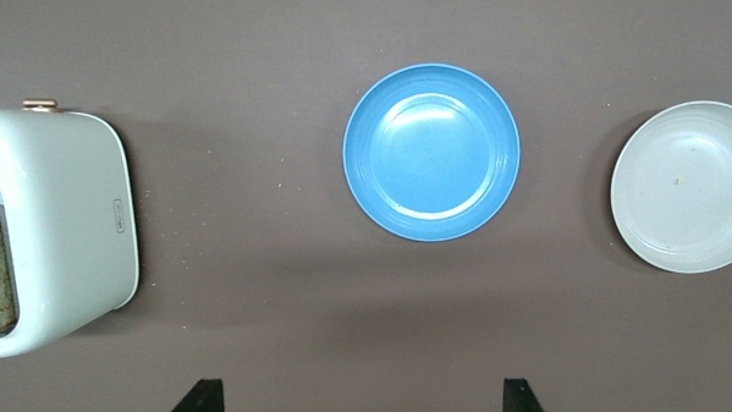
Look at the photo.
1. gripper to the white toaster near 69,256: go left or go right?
Left
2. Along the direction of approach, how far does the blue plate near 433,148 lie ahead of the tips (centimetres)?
39.2 centimetres
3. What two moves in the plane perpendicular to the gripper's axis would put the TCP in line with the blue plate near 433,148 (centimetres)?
Right: 5.4 centimetres; up: 9.8 centimetres
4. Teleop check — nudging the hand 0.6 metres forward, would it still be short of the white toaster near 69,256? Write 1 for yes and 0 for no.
0
